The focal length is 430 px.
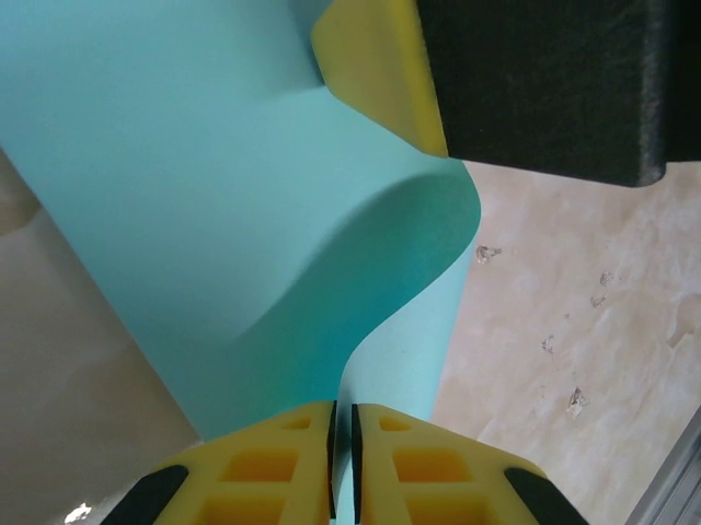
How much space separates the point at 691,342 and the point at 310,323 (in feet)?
0.854

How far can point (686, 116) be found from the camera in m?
0.062

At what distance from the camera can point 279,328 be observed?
107 mm

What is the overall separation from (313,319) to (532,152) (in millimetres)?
66

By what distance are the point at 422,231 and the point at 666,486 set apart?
0.262 meters

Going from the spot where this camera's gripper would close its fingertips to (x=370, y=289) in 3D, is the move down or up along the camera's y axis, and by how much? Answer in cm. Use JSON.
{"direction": "up", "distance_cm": 2.8}

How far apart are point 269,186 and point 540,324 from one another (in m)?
0.122

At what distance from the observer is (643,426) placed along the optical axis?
232 mm

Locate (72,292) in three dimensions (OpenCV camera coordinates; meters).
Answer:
(-0.052, 0.005, 0.082)

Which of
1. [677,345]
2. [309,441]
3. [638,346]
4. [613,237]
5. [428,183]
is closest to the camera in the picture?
[309,441]

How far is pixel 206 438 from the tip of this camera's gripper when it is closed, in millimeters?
34

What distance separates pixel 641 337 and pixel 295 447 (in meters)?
0.216

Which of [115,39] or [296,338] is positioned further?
[296,338]

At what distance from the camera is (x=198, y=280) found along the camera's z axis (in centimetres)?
9.5

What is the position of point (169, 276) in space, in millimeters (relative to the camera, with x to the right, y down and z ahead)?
(-37, 2, 91)

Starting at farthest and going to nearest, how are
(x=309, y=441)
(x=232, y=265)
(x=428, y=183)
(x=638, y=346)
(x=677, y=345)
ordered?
1. (x=677, y=345)
2. (x=638, y=346)
3. (x=428, y=183)
4. (x=232, y=265)
5. (x=309, y=441)

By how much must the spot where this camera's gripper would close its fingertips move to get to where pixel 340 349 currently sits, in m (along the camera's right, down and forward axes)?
(-0.002, -0.012, 0.024)

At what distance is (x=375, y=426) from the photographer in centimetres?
7.7

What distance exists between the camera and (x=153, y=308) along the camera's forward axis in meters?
0.090

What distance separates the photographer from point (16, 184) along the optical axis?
7.5 cm

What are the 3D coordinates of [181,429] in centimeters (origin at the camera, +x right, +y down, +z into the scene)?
(-3.7, 3.7, 9.7)

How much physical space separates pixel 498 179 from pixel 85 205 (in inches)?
4.70

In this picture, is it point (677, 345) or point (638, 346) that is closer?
point (638, 346)

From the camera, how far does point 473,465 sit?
0.065 m

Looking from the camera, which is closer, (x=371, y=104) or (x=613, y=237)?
(x=371, y=104)

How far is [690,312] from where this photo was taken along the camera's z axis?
0.809 feet

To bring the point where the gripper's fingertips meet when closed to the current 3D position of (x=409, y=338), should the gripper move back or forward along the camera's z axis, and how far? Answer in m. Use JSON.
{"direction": "forward", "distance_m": 0.030}
